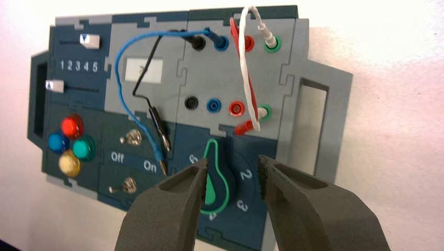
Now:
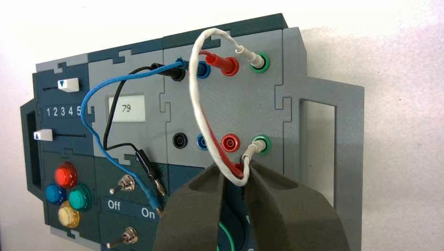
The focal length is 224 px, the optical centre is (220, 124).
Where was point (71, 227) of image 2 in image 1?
[71, 175]
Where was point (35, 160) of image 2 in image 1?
[39, 110]
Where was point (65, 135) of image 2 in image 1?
[77, 89]
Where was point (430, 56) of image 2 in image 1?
[406, 65]
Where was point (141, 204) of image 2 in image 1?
[144, 158]
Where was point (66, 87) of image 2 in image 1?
[87, 42]
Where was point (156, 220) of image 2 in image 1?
[157, 173]
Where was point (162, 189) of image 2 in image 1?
[167, 144]
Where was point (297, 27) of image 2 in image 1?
[307, 19]
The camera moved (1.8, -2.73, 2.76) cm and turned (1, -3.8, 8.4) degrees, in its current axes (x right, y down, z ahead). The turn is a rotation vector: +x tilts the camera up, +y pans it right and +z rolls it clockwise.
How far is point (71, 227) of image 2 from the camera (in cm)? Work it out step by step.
In image 1: (71, 175)
Lens distortion: small
With the camera's turn undone = (71, 175) rotated by (-1, 3.8, -8.4) degrees = (100, 197)
Shift in y = 197 - 227 = -30 px
Pixels from centre = 197 - 124 = 73 px
Depth = (focal length * move down - pixels from centre * move ahead) / shift = (224 * (-2.73) - 73 * 2.76) / (-30) = (-611.52 - 201.48) / (-30) = -813 / (-30) = 27.1 cm
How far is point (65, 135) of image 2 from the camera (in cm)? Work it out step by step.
In image 1: (77, 89)
Lens distortion: small
With the camera's turn undone = (77, 89) rotated by (-1, 3.8, -8.4) degrees = (94, 114)
Shift in x = 94 - 65 = 29 px
Pixels from centre = 94 - 220 = -126 px
Depth = (focal length * move right - pixels from centre * move ahead) / shift = (224 * 1.8 - (-126) * 2.76) / 29 = (403.2 - (-347.76)) / 29 = 750.96 / 29 = 25.9 cm
